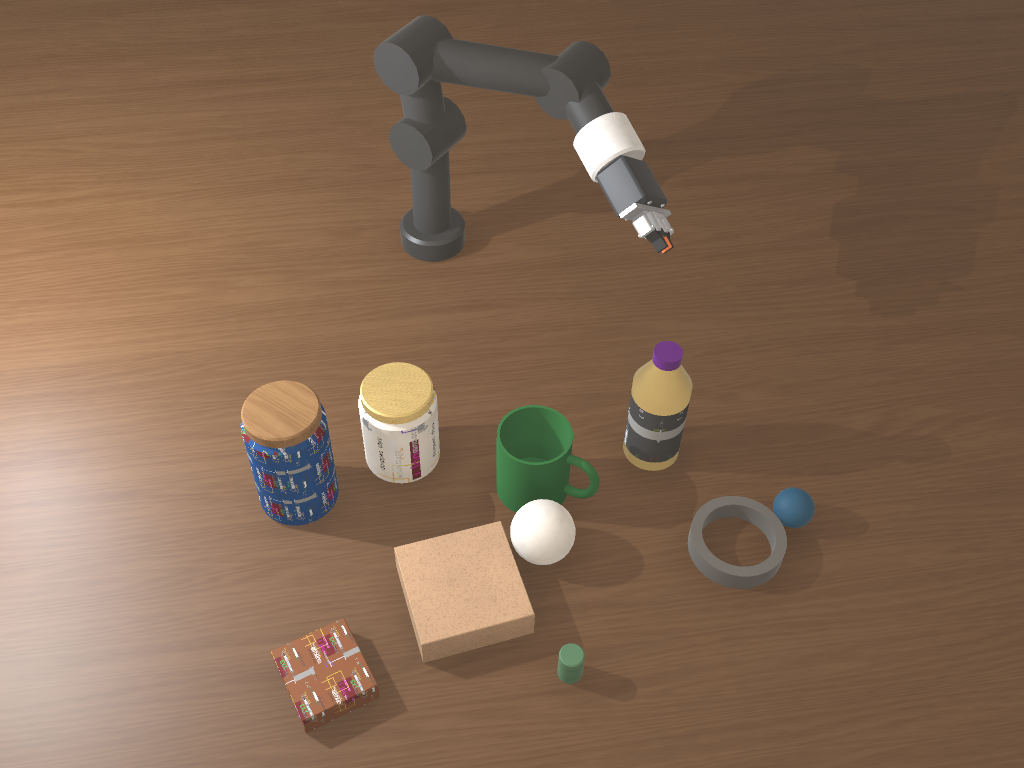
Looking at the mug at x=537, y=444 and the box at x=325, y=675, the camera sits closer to the box.
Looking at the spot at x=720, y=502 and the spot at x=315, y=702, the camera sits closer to the spot at x=315, y=702.
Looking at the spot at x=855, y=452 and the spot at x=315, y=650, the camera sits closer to the spot at x=315, y=650.
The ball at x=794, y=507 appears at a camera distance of 114.1 cm.
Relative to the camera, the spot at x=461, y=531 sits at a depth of 111.6 cm.
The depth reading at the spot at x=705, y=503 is 116.0 cm.
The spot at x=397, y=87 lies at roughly 125.4 cm from the camera.
